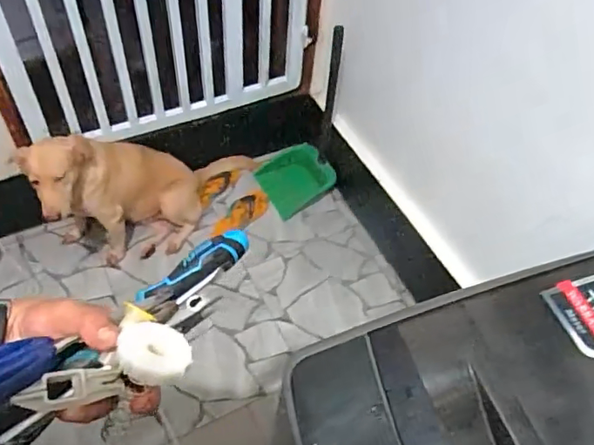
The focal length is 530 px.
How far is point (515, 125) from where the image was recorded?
1.820m

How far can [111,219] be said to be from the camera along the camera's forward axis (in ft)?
5.023

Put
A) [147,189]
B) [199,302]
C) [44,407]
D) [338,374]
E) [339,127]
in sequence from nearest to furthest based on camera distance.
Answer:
[44,407] → [199,302] → [338,374] → [147,189] → [339,127]

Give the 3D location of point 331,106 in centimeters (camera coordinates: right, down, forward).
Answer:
(12.2, -41.0, 190.0)

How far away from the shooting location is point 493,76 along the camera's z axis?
172.5 centimetres

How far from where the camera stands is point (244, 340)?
1584 millimetres

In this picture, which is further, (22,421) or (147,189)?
(147,189)

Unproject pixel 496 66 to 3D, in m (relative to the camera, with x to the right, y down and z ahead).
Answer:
(0.628, -0.492, 1.700)

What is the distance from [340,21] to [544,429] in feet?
4.727

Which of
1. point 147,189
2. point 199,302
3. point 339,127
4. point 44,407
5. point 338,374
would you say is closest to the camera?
point 44,407

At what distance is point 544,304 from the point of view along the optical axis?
569 mm

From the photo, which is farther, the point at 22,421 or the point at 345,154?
the point at 345,154

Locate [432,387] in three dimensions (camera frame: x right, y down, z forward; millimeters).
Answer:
(137, 167, 541)

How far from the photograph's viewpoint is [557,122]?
69.91 inches

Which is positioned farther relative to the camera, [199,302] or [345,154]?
[345,154]

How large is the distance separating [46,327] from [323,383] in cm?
26.7

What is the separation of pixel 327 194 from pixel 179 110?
1.948 ft

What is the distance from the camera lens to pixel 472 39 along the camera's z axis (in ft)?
5.374

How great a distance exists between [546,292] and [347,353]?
0.742 ft

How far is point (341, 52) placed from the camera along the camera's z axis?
180.1 cm

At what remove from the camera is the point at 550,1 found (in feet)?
4.757

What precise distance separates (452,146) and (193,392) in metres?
1.204

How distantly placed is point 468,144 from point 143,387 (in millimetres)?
1704
